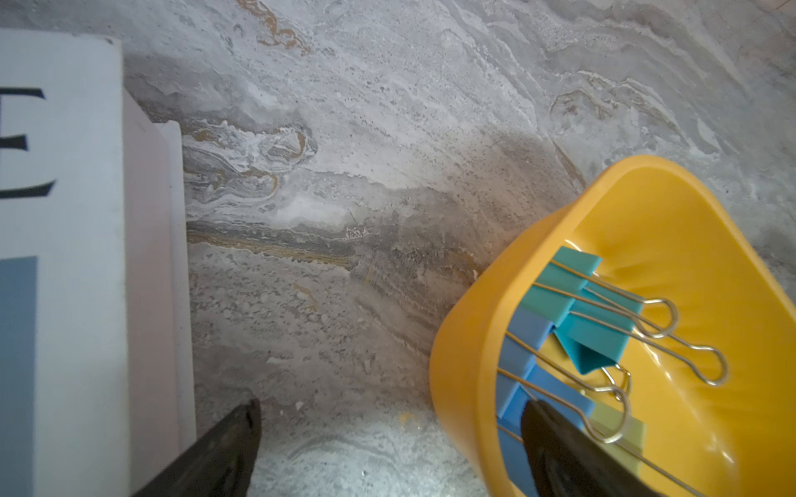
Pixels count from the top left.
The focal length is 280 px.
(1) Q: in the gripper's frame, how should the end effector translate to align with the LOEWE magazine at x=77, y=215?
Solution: Left by 0.089 m; up by 0.061 m.
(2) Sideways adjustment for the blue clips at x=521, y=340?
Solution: Right by 0.060 m.
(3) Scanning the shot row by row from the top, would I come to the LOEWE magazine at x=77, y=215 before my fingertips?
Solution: Yes.
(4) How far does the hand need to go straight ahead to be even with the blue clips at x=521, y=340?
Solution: 0.038 m.
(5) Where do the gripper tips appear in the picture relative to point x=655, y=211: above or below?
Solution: Below.
